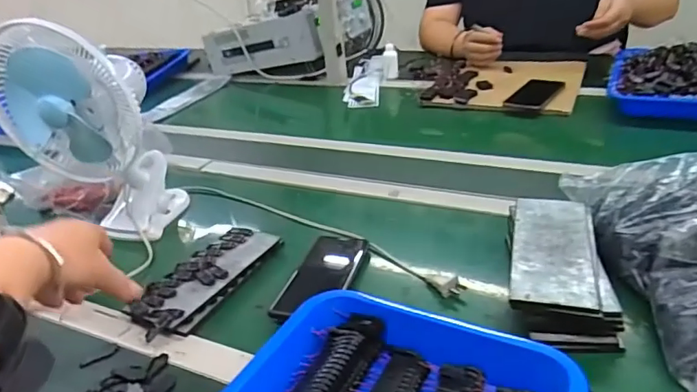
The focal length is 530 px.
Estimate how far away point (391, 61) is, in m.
1.31
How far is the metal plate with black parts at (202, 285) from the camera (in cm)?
64.9
